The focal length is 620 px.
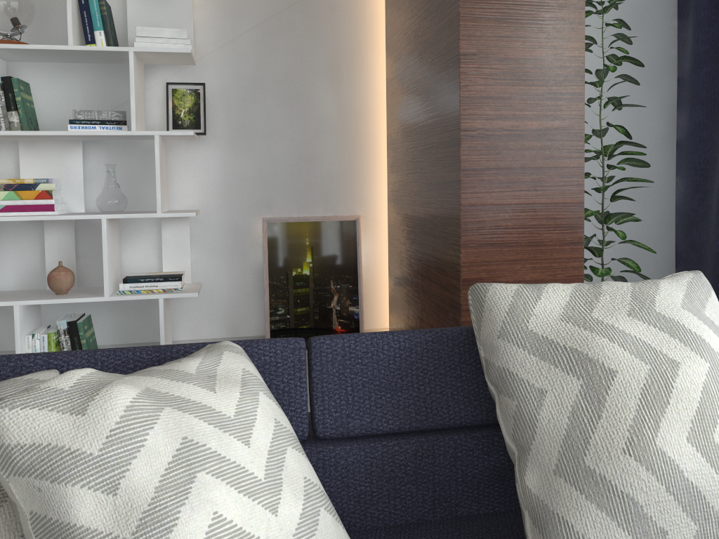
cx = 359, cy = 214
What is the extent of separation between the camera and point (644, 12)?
3318mm

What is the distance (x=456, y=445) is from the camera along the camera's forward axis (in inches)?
41.1

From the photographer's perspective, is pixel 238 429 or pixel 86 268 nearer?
pixel 238 429

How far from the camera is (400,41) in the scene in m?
2.78

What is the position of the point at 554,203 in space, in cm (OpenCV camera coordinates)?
(67, -4, 214)

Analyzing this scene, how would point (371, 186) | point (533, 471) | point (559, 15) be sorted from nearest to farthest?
1. point (533, 471)
2. point (559, 15)
3. point (371, 186)

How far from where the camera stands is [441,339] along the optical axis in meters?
1.08

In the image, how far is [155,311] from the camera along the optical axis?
3032 millimetres

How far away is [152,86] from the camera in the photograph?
2.98 metres

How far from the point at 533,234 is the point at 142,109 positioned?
186 centimetres

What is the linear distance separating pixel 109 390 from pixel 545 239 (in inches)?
67.1

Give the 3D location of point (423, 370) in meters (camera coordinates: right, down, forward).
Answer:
(0.11, 0.27, 1.06)

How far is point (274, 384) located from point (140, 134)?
6.41ft

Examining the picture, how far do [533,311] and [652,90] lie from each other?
2.81 metres

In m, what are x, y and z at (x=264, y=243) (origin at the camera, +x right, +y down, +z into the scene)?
(-0.47, 0.15, 3.09)

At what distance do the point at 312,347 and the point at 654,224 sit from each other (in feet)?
9.52

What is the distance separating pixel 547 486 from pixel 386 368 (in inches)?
12.3

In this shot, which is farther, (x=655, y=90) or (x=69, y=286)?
(x=655, y=90)

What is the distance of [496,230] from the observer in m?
2.11

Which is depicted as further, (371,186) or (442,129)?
(371,186)

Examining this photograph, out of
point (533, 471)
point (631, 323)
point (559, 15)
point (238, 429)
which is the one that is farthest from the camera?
point (559, 15)

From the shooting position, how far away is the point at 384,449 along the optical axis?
1020mm

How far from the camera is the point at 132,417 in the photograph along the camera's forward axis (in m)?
0.71
